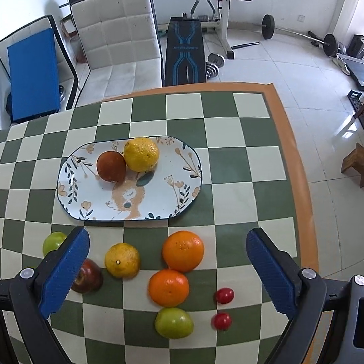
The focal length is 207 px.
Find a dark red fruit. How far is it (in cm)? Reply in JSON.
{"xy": [111, 166], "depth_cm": 34.2}
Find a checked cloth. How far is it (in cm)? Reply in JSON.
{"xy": [235, 179], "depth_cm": 36.8}
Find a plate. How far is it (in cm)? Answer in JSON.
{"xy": [189, 159], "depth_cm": 37.1}
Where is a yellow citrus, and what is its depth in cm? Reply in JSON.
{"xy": [142, 154], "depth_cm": 33.5}
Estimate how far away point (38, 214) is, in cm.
37.5
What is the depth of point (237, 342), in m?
0.249
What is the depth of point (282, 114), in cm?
41.4
